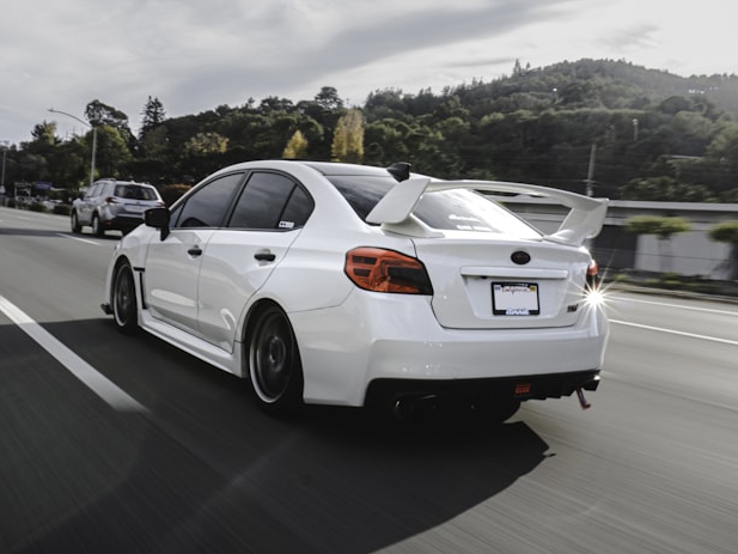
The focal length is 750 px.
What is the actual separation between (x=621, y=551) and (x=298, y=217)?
252 centimetres

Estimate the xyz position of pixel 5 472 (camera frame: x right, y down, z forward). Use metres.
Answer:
(-1.60, 0.85, 3.36)

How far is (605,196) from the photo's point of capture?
5.48 metres

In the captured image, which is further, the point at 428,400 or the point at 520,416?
the point at 520,416

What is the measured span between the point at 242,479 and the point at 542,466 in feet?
4.87

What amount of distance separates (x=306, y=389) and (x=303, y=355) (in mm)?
176

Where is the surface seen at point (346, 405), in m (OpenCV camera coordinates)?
(-0.11, 0.64, 3.78)

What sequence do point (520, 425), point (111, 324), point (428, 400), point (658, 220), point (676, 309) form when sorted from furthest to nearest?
point (658, 220)
point (676, 309)
point (111, 324)
point (520, 425)
point (428, 400)

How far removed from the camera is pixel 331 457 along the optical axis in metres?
3.74

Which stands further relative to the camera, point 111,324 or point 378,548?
point 111,324

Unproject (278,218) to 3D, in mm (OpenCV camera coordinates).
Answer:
(-559, -362, 4614)

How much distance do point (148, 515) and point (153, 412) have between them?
146 cm

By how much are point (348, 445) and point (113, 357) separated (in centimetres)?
262

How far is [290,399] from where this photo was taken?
4173 millimetres

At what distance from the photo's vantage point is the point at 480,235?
4.07 metres

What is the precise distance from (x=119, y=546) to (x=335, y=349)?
143 cm

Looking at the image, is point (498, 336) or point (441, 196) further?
point (441, 196)

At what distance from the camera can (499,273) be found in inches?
151

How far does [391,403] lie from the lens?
3.66 metres

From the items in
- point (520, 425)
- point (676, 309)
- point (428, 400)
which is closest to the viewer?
point (428, 400)

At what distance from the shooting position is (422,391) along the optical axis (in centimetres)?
360

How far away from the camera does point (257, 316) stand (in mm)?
4487

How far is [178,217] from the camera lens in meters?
5.96
